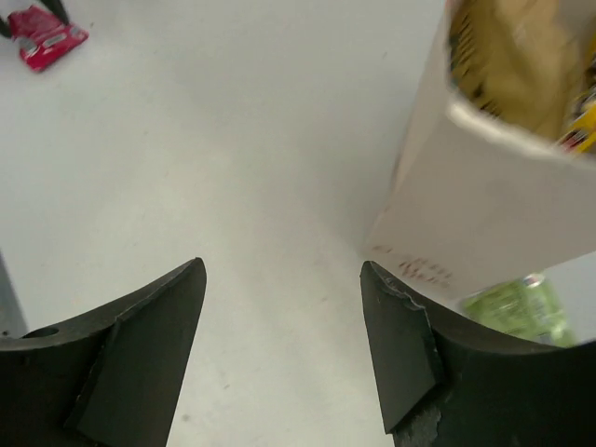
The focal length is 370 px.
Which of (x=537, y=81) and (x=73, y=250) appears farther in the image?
(x=73, y=250)

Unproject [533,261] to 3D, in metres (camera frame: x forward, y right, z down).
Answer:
(0.243, 0.158, 0.022)

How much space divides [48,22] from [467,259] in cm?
59.7

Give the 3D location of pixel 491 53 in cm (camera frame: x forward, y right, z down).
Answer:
(22.1, 11.8, -10.7)

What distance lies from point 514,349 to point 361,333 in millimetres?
331

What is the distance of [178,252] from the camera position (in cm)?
40.6

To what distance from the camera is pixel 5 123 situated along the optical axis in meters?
0.457

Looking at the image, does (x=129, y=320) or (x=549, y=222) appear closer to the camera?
(x=129, y=320)

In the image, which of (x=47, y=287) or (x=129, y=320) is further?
(x=47, y=287)

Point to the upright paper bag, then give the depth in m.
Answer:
(484, 200), 0.203 m

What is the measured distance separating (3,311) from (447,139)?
1.518 ft

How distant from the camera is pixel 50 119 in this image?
1.504ft

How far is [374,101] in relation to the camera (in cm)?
46.8

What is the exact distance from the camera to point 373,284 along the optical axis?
127mm

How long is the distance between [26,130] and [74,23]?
175 millimetres

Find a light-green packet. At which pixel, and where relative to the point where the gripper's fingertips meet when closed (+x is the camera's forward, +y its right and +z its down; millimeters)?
(518,307), offset (219, 230, 64)

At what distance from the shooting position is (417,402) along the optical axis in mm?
82

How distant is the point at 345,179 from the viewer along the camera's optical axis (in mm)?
434

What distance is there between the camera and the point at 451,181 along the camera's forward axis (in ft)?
0.660
